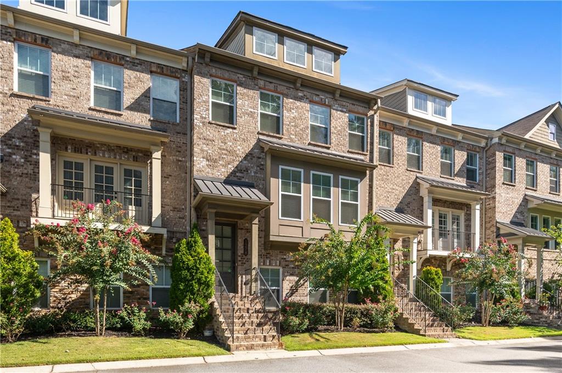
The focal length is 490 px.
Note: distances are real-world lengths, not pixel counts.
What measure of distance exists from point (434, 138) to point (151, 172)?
14.0 m

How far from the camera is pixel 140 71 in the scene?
16703 millimetres

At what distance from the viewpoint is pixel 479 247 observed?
22.8 meters

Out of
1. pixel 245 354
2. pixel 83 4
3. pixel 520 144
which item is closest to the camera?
pixel 245 354

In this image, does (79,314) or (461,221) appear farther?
(461,221)

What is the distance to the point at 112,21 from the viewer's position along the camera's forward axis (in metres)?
17.1

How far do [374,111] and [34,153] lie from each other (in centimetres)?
1324

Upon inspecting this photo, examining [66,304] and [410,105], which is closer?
[66,304]

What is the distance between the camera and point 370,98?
67.9 feet

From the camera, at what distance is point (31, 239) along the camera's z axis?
14297 mm

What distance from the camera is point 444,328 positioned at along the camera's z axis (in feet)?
57.0

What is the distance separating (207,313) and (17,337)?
5.04 m

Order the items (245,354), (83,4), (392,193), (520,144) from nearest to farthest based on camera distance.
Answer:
1. (245,354)
2. (83,4)
3. (392,193)
4. (520,144)

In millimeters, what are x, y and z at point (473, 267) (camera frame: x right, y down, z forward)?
(7774, 3273, 19625)

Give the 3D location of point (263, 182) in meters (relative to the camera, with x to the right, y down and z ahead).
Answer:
(-0.64, -0.14, 17.97)

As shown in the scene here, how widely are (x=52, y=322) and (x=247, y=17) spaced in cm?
1288

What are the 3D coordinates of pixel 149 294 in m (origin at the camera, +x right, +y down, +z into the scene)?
(-4.28, 3.52, 15.87)

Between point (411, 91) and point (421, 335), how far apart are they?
12.8 meters

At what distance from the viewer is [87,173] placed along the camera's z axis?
1564 centimetres

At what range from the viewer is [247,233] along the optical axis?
17547 mm

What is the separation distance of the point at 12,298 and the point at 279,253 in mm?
8736

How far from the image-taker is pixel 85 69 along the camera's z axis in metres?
15.8
